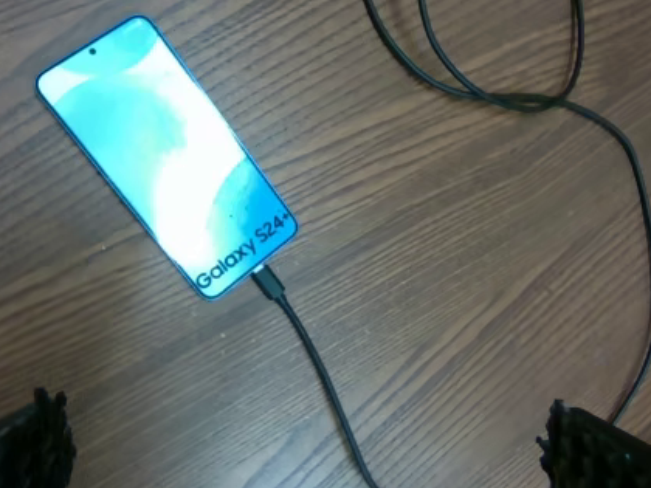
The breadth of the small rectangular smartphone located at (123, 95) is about 7.5 centimeters.
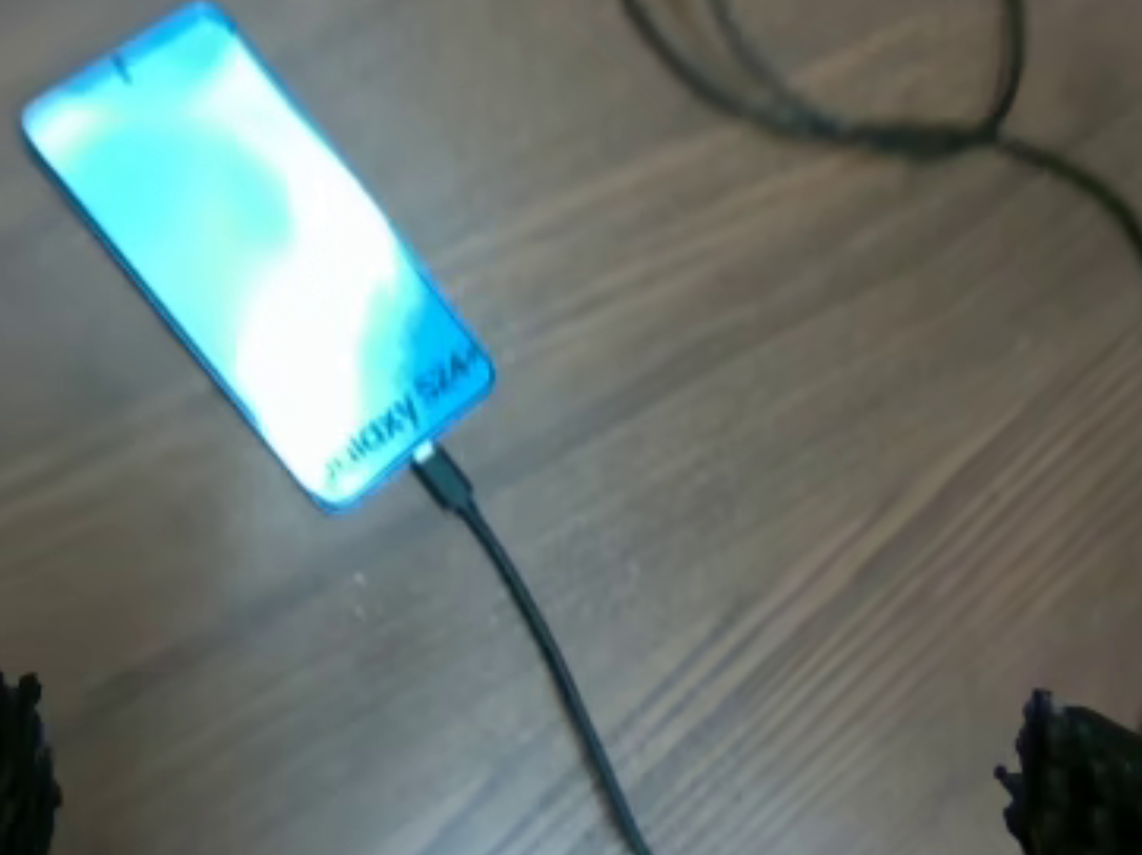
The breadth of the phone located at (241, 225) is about 7.6 centimeters.
